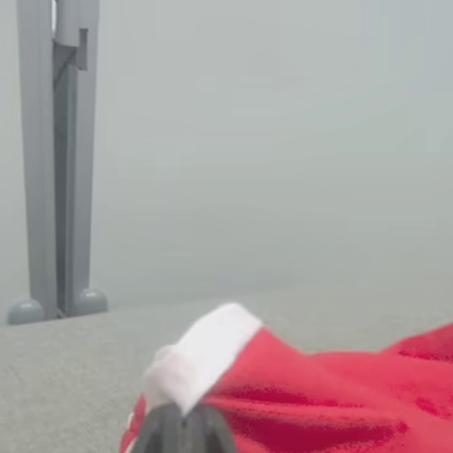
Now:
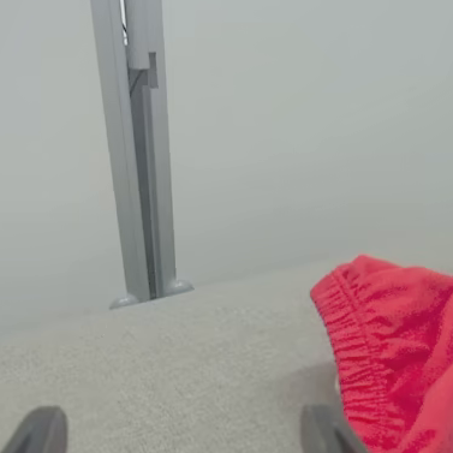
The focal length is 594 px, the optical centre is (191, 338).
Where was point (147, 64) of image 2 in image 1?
[76, 41]
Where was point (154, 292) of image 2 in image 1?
[62, 301]
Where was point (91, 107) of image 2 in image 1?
[6, 81]
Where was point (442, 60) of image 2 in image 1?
[391, 92]
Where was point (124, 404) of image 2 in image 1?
out of view
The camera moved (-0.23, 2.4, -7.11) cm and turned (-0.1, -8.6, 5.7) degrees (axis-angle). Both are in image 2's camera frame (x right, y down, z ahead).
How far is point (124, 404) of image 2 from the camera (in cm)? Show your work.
In image 1: out of view, so can't triangulate
Estimated depth ≈ 30.7 cm
